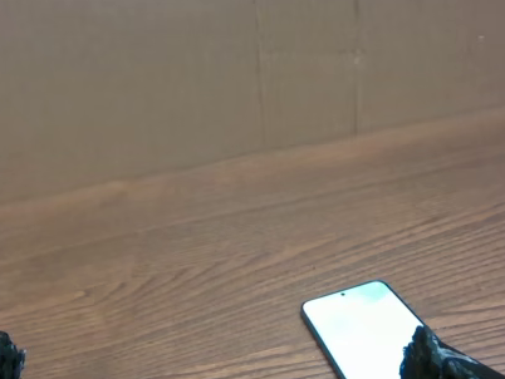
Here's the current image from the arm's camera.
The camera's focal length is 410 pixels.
- Should you shift left or right to be lined up with the phone located at (363, 323)?
- Horizontally, the phone located at (363, 323) is offset from the gripper to the right.
- At what distance from the camera does the phone located at (363, 323) appear? Measure in metres.
- Seen from the camera, the phone located at (363, 323) lies at a depth of 0.302 m.
